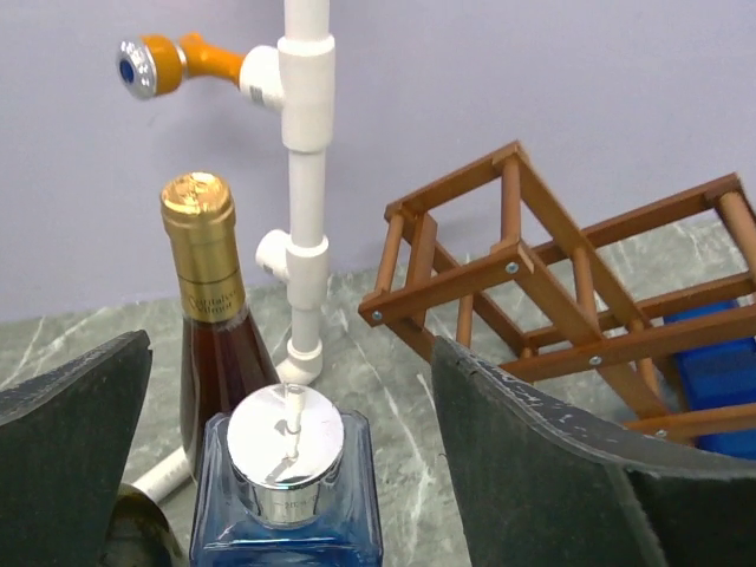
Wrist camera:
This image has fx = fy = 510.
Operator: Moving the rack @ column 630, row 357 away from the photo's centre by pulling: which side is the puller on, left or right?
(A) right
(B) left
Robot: A
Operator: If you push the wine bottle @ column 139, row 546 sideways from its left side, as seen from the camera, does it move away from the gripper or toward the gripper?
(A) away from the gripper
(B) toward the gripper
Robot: B
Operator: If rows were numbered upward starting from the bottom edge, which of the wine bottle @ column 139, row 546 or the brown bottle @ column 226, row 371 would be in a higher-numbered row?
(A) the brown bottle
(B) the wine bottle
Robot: A
